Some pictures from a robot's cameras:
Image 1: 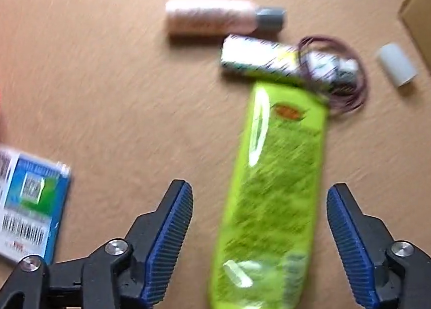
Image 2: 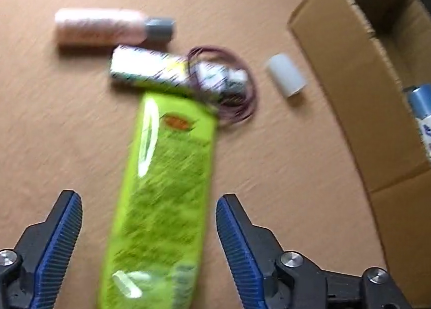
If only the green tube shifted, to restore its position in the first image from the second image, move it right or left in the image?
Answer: Right.
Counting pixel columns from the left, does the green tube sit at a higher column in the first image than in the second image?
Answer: Yes.
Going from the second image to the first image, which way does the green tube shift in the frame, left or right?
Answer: Right.
